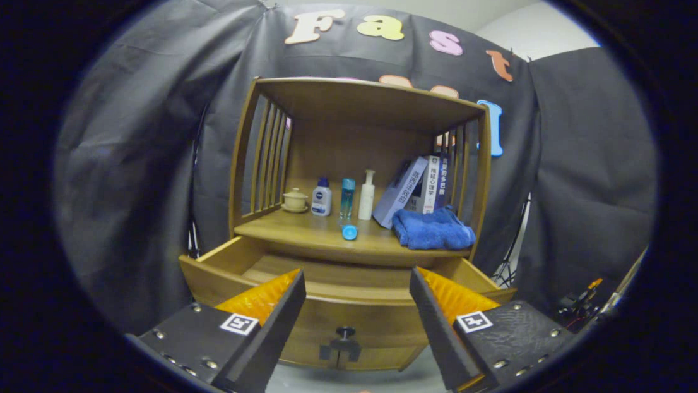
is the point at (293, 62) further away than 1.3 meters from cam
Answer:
no
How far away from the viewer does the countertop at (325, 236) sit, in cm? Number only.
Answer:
45.0
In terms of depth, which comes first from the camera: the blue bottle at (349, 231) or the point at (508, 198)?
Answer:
blue bottle at (349, 231)
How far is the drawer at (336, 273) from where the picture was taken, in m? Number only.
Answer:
0.484
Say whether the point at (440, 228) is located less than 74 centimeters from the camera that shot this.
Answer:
yes
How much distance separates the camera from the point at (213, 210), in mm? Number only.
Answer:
675
